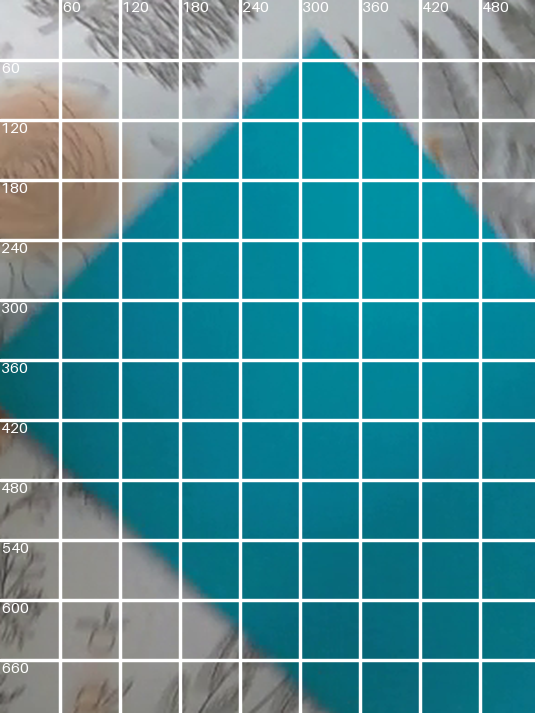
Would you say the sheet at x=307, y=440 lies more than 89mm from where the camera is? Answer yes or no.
yes
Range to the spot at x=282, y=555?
166mm
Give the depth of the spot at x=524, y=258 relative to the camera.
199mm
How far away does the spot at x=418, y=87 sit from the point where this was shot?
192mm
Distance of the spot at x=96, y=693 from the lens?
165mm
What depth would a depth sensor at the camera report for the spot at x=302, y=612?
171mm
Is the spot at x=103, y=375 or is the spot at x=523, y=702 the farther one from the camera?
the spot at x=523, y=702
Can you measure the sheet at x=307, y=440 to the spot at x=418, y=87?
101mm
